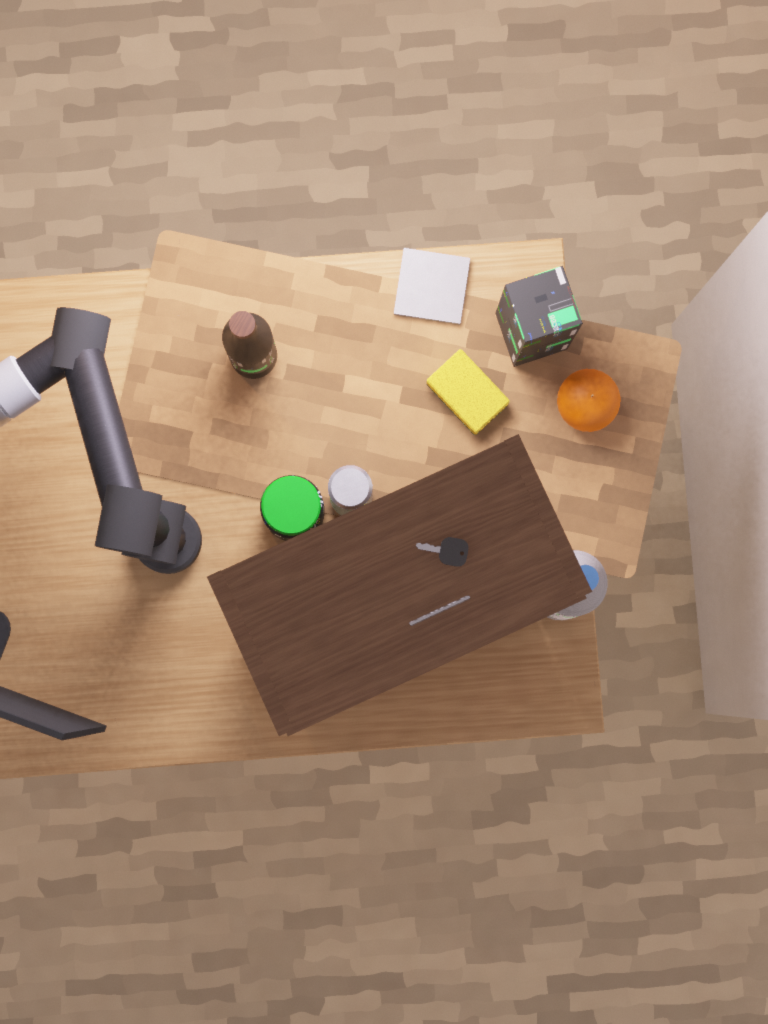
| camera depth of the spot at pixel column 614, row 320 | 3.40 m |
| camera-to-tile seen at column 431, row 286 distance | 2.57 m |
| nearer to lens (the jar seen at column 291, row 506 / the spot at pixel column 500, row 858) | the jar seen at column 291, row 506 |
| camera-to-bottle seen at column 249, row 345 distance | 2.40 m |
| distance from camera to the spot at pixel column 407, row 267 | 2.58 m |
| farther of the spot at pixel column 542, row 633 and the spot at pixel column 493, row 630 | the spot at pixel column 542, row 633 |
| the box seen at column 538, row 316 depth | 2.39 m |
